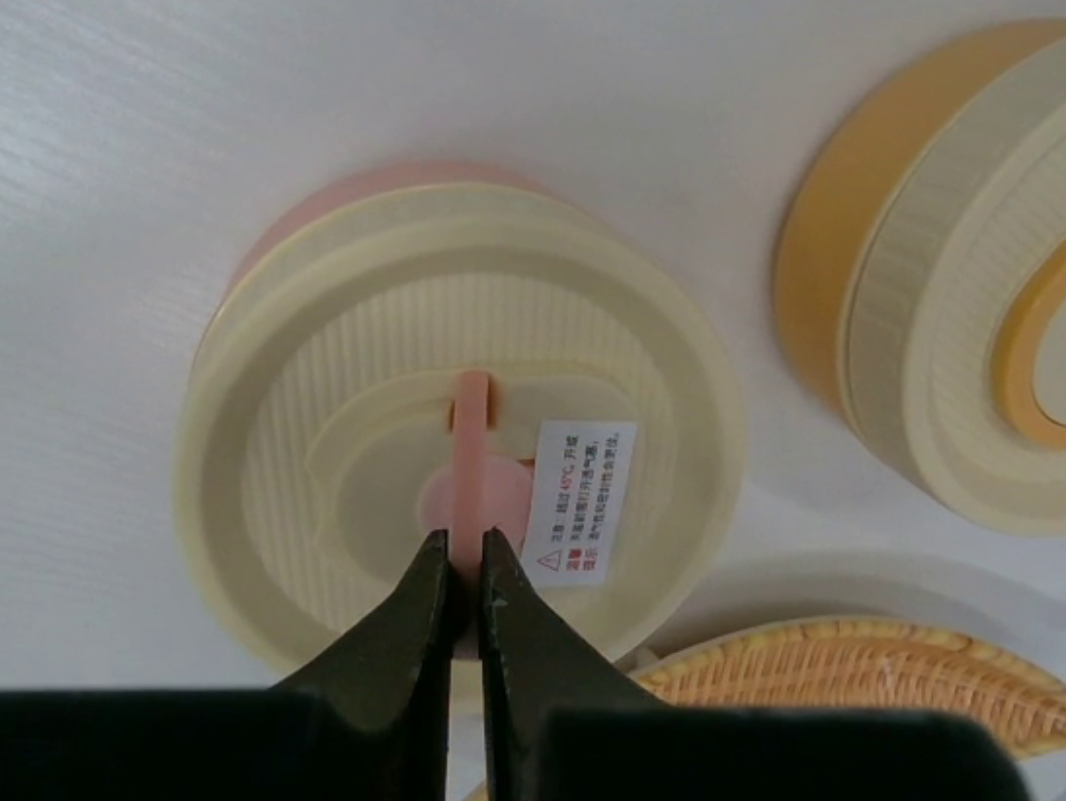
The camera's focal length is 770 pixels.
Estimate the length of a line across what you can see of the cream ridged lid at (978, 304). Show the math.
Actual span ≈ 9.7 cm
Edges: (978, 96), (978, 520)
Apparent span = 520 - 96 = 424 px
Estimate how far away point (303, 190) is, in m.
0.182
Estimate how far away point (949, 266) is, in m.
0.155
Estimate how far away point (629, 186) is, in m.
0.196
